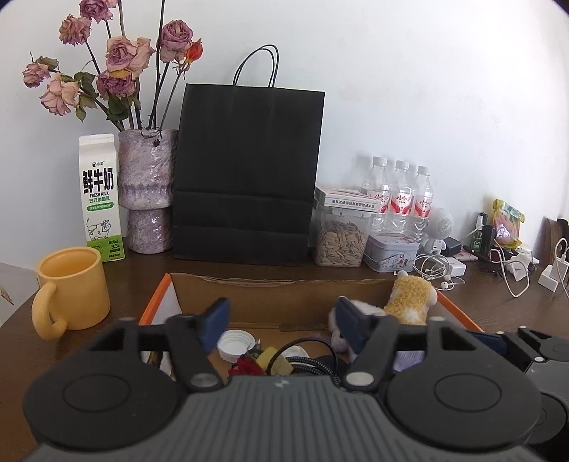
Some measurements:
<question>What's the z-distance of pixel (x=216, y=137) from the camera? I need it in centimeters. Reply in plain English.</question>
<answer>In camera coordinates, pixel (x=216, y=137) has a depth of 42.7 cm.</answer>
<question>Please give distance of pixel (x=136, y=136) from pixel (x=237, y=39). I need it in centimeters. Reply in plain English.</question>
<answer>Pixel (x=237, y=39) lies at a distance from pixel (x=136, y=136) of about 30.2 cm.</answer>
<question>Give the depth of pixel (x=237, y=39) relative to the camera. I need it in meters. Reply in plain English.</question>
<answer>Looking through the camera, pixel (x=237, y=39) is about 0.450 m away.</answer>
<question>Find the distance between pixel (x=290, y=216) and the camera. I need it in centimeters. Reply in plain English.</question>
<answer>The distance from the camera to pixel (x=290, y=216) is 47.5 cm.</answer>
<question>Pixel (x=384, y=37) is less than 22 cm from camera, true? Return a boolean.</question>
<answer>False</answer>
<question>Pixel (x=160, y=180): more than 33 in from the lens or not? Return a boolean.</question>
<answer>False</answer>
